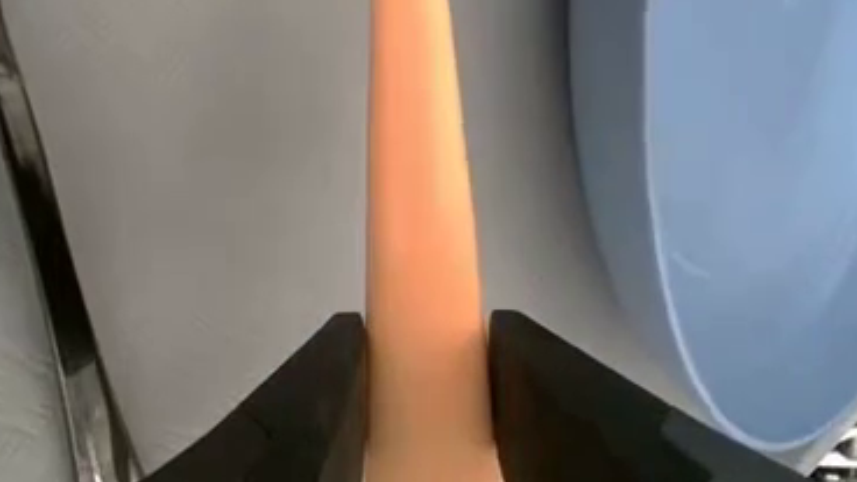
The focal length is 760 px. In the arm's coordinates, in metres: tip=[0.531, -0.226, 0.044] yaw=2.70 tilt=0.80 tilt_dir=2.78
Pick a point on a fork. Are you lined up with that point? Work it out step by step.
Fork: pixel (425, 187)
Going straight down, the gripper lands at: (289, 297)
Offset right in the image ≈ -0.004 m
Offset up in the image ≈ 0.026 m
Image right, in the arm's axes = (cos(yaw), sin(yaw)) = (cos(2.70), sin(2.70)) = (-0.904, 0.427)
Image up, in the arm's axes = (-sin(yaw), cos(yaw)) = (-0.427, -0.904)
Move = offset right × image right + offset up × image up = -0.004 × (-0.904, 0.427) + 0.026 × (-0.427, -0.904) = (-0.007, -0.025) m
Goal = tip + move = (0.531, -0.226) + (-0.007, -0.025) = (0.524, -0.251) m
Length of the move = √((-0.007)² + (-0.025)²) = 0.026 m
Lined up (within 0.02 m)? 0.026 ≥ 0.02, so no
